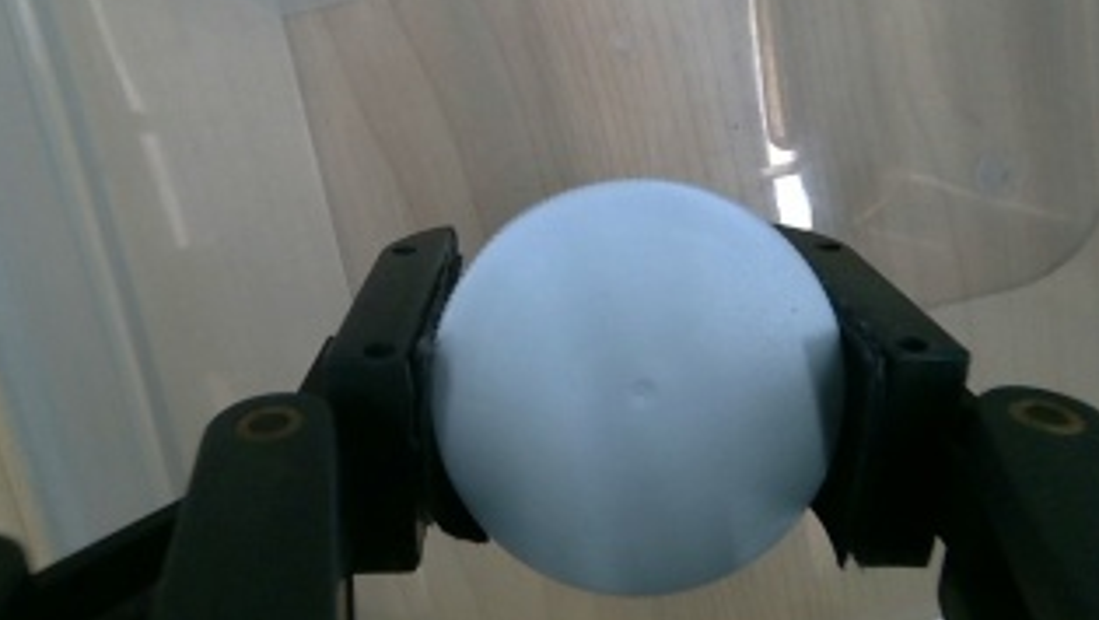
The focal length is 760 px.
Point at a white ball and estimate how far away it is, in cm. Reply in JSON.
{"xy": [635, 366], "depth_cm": 7.7}
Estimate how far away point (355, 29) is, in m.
0.156
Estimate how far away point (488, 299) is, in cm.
8.0
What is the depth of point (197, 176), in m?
0.158
